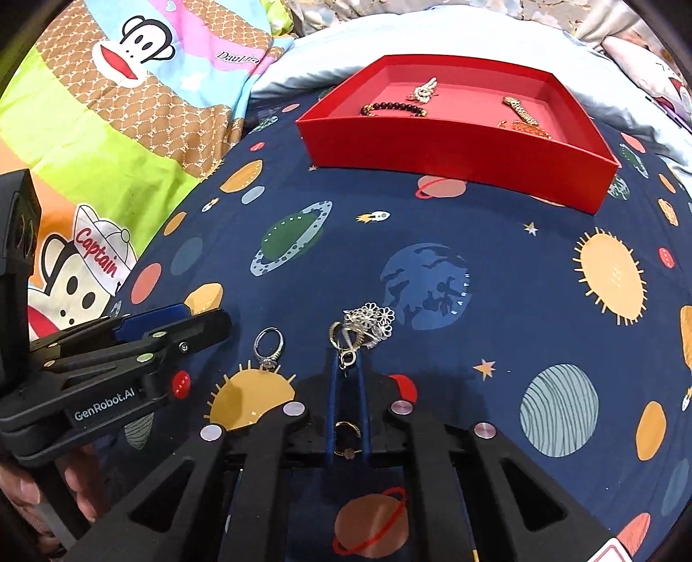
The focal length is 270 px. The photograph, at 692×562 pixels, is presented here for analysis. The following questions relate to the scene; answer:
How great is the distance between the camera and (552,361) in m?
0.10

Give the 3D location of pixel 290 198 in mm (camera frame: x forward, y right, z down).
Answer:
(207, -47, -76)

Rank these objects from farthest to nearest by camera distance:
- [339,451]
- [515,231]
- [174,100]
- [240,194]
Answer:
[174,100]
[240,194]
[515,231]
[339,451]

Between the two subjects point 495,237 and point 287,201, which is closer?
point 495,237

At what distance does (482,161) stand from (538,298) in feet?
0.32

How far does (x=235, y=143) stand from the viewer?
14.38 inches

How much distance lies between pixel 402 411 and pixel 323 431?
2.4cm

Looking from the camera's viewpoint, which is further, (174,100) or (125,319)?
(174,100)

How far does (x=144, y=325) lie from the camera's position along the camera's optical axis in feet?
0.45

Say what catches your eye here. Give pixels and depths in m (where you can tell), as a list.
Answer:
- gold ring [347,429]
- silver ring [268,346]
- planet-print bedspread [475,276]: 0.135 m
- red tray [454,146]: 0.149 m

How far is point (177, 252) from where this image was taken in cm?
22.1

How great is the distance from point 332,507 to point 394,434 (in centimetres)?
7.1

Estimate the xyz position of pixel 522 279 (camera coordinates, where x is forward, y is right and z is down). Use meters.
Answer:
(0.126, 0.097, -0.007)

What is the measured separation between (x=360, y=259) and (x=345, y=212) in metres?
0.04

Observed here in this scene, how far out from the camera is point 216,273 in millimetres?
188

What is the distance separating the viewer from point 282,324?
0.499 feet

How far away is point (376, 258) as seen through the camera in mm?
158

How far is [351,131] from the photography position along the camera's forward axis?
171mm
